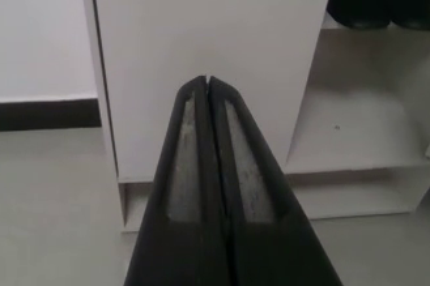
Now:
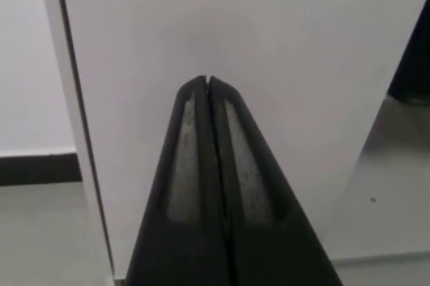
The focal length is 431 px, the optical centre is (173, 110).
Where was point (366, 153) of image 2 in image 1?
[333, 93]
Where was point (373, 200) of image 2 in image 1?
[337, 127]
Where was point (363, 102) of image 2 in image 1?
[311, 14]
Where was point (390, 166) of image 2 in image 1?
[353, 102]
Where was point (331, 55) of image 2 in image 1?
out of view
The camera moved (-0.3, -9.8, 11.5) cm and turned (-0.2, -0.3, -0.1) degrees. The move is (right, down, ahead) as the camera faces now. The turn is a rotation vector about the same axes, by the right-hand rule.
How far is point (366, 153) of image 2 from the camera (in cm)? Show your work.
Match in image 1: (333, 93)
Lens distortion: small
Without the rotation = (333, 93) rotated by (0.2, 0.3, 0.1) degrees = (336, 92)
Parallax in y = 92 - 153 = -61 px
Pixels from centre = 92 - 110 = -18 px
Depth = (focal length × move down - pixels from centre × move ahead) / parallax = (431 × (-9.8) - (-18) × 11.5) / (-61) = (-4223.8 - (-207)) / (-61) = -4016.8 / (-61) = 65.8 cm
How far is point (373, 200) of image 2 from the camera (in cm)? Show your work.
Match in image 1: (337, 127)
Lens distortion: small
Without the rotation = (337, 127) rotated by (0.2, 0.3, 0.1) degrees = (340, 126)
Parallax in y = 126 - 200 = -74 px
Pixels from centre = 126 - 110 = 16 px
Depth = (focal length × move down - pixels from centre × move ahead) / parallax = (431 × (-9.8) - 16 × 11.5) / (-74) = (-4223.8 - 184) / (-74) = -4407.8 / (-74) = 59.6 cm
